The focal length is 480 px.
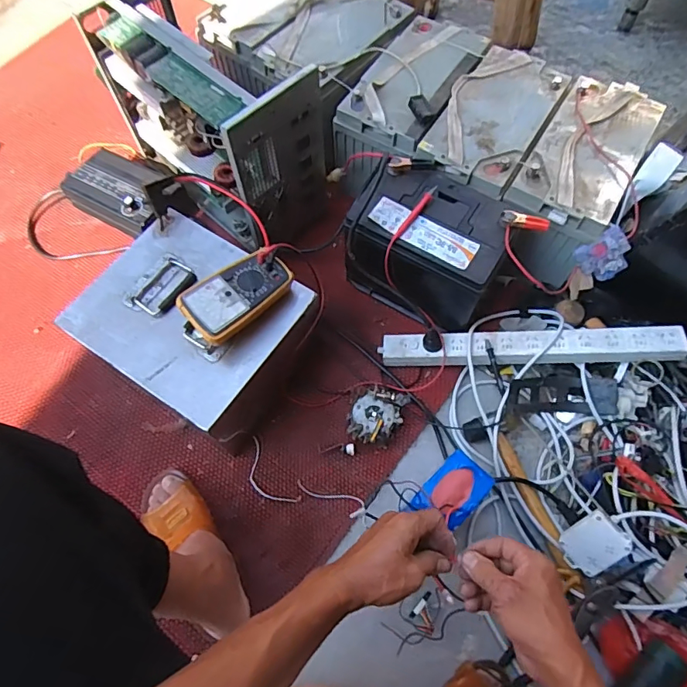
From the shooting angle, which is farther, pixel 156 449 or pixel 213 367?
pixel 156 449

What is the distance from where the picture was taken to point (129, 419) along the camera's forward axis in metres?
0.851

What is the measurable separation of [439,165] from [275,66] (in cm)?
36.9

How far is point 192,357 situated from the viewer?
0.709m

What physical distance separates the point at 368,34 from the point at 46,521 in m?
0.973

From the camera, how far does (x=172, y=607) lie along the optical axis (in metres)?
0.596

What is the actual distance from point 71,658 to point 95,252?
32.12 inches

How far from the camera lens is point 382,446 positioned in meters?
0.818

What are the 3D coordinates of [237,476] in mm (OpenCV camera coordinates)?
(-175, 222, 803)

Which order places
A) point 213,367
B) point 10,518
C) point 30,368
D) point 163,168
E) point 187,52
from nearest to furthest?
point 10,518, point 213,367, point 187,52, point 30,368, point 163,168

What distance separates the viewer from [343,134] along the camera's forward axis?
35.45 inches

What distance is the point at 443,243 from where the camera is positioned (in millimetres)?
761

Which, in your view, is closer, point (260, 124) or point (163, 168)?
point (260, 124)

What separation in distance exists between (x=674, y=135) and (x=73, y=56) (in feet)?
4.369

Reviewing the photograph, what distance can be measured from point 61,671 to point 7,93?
4.244 feet

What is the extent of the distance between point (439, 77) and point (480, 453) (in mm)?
678

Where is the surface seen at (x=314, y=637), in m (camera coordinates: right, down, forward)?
(-0.025, 0.259, 0.422)

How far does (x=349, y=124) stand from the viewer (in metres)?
0.884

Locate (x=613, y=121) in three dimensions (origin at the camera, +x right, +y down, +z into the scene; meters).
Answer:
(0.470, -0.386, 0.849)

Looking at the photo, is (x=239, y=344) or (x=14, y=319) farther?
(x=14, y=319)

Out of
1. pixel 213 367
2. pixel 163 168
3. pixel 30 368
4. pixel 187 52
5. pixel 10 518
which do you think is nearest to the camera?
pixel 10 518

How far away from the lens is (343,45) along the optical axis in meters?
0.941

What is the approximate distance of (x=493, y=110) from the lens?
86.2cm
